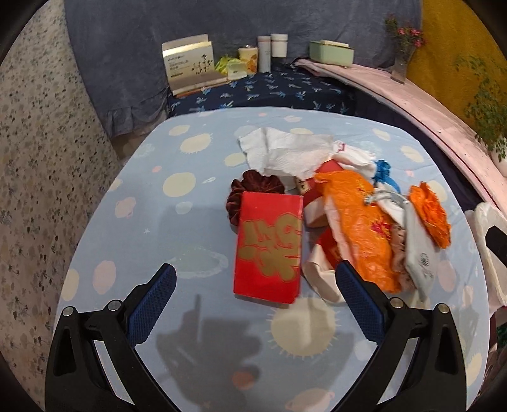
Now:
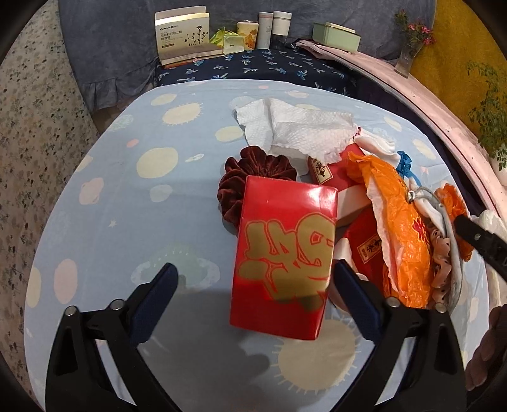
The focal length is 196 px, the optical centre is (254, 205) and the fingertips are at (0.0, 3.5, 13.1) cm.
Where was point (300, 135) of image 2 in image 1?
[284, 158]
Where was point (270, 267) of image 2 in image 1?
[258, 250]
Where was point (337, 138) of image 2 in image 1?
[315, 157]
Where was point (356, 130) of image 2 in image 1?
[339, 147]
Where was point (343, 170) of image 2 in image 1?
[315, 184]
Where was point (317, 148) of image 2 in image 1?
[297, 167]
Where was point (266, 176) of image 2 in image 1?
[260, 191]
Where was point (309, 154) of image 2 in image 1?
[290, 173]
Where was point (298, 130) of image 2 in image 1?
[284, 155]
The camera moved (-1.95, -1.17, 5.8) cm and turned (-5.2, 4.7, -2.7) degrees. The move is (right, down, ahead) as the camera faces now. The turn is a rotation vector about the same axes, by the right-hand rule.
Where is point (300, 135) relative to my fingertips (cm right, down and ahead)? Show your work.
Match in image 1: (284, 158)
Lens distortion: small
With the camera's turn undone = (284, 158) rotated by (5.2, -4.7, 2.7) degrees = (271, 140)
Parallax in x = 271 − 300 = -29 px
Pixels from centre = 271 − 254 = 17 px
Depth = (focal length × move right − pixels from centre × move ahead) / parallax = (196 × (-1.95) − 17 × 5.8) / (-29) = (-382.2 − 98.6) / (-29) = -480.8 / (-29) = 16.6 cm
Right of the camera ≈ 4.2 cm
Down from the camera ≈ -6.4 cm
Offset = (right, down, depth) − fingertips = (4.2, -6.4, 16.6) − (0.0, 3.5, 13.1) = (4.2, -9.9, 3.5) cm
Between the fingers? no
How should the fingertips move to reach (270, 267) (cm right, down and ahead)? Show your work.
Match in image 1: (258, 250)
Lens distortion: small
With the camera's turn undone = (258, 250) rotated by (5.2, -4.7, 2.7) degrees = (240, 231)
Parallax in y = 231 − 267 = -36 px
Pixels from centre = 231 − 205 = 26 px
Depth = (focal length × move down − pixels from centre × move ahead) / parallax = (196 × (-1.17) − 26 × 5.8) / (-36) = (-229.32 − 150.8) / (-36) = -380.12 / (-36) = 10.6 cm
Right of the camera ≈ 0.9 cm
Down from the camera ≈ 3.5 cm
Offset = (right, down, depth) − fingertips = (0.9, 3.5, 10.6) − (0.0, 3.5, 13.1) = (0.9, 0.0, -2.5) cm
Between the fingers? yes
